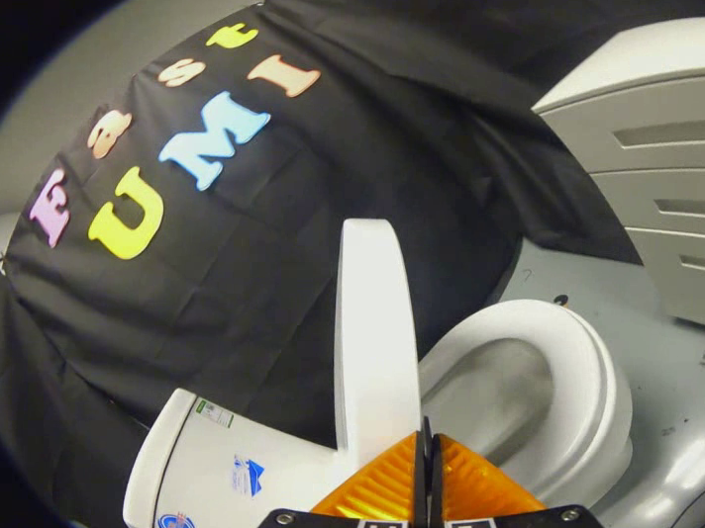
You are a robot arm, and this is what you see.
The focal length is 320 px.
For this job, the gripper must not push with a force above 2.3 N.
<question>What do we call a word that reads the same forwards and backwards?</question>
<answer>A word that reads the same in both directions is called a palindrome.</answer>
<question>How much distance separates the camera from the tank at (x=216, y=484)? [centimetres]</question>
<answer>30.3 cm</answer>
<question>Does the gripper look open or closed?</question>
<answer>Closed</answer>
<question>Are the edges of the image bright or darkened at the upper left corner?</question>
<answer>Darkened</answer>
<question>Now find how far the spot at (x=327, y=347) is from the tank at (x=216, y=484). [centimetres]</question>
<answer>87.9 cm</answer>
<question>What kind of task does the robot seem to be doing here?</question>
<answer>Something involving a toilet, exact task unclear</answer>
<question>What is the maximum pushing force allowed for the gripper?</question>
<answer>The gripper may push with at most 2.3 N.</answer>
